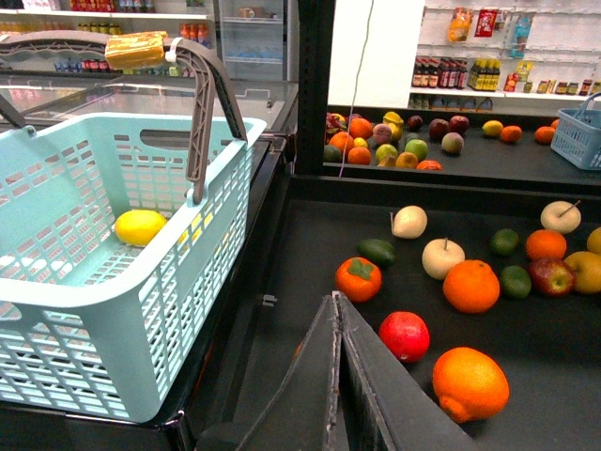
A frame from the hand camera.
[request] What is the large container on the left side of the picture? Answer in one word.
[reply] Basket
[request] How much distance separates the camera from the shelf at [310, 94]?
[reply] Approximately 93.7 cm.
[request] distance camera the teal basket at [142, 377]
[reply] Approximately 29.0 cm.
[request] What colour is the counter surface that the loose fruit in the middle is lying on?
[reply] Black or very dark grey
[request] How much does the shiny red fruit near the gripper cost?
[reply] Can't tell from the photo
